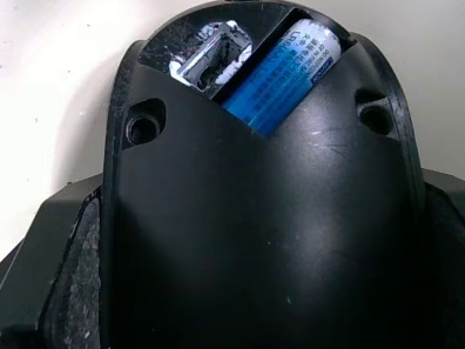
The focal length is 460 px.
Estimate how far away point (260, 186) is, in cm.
8.0
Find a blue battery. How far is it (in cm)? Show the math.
Position in the image: (307, 52)
Endpoints: (265, 58), (306, 94)
Size in the image = sqrt((306 - 265)^2 + (94 - 58)^2) = 55 px
Real size ≈ 1.0 cm
Depth = focal length * real size / size in the image = 460 * 1.0 / 55 = 8.4 cm
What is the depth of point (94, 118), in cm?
11.1
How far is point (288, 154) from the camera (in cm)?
8.2
